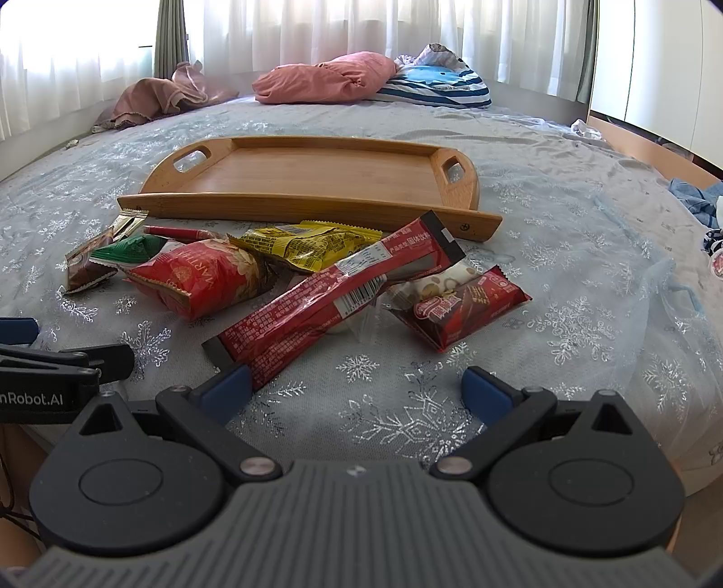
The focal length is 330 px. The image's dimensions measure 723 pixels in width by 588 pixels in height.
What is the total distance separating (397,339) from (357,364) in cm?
2.7

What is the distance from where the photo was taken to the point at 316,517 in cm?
4.4

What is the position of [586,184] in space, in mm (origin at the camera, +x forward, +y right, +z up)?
(476, 405, 182)

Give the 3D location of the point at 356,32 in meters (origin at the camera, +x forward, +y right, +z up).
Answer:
(1.387, -0.007, 1.323)

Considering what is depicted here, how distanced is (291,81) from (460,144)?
79.1 cm

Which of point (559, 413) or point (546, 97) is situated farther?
point (546, 97)

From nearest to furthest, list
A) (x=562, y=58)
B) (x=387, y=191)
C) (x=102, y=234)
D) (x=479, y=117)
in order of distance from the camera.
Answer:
(x=102, y=234) → (x=387, y=191) → (x=479, y=117) → (x=562, y=58)

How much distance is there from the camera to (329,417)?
0.135 metres

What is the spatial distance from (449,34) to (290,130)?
138.1 centimetres

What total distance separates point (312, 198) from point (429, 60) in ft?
4.403

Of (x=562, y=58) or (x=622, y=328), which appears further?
(x=562, y=58)

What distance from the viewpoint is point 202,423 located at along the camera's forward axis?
6.9 centimetres

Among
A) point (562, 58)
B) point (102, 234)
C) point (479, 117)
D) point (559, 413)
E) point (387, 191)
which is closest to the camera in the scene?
point (559, 413)

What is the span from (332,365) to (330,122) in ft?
2.388

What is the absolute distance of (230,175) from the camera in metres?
0.382

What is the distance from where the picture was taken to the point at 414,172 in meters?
0.404

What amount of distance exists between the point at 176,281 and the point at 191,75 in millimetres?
1790

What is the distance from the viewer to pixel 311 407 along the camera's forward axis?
139mm

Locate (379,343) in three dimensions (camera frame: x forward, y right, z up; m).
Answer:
(0.172, 0.011, -0.029)

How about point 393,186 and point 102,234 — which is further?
point 393,186

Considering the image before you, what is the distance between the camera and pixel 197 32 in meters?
1.361

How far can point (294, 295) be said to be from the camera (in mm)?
171

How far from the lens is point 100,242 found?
8.62 inches
